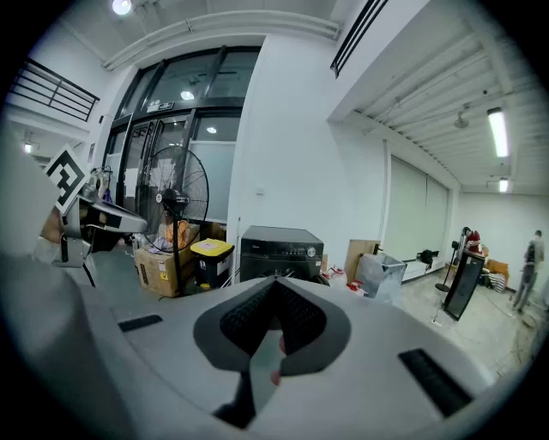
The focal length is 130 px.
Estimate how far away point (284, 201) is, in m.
1.554
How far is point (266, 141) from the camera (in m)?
1.465
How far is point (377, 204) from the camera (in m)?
1.681
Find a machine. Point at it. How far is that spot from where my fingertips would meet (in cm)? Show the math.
Where the fingertips would meet: at (268, 275), depth ≈ 10.7 cm
Machine: at (280, 248), depth ≈ 83.7 cm
Forward = object depth - fingertip depth = 83.7 - 10.7 = 73.0 cm
Right of the fingertips ≈ 3.6 cm
Down from the fingertips ≈ 17.2 cm
Total distance = √(forward² + right² + down²) = √(73.0² + 3.6² + 17.2²) = 75.1 cm
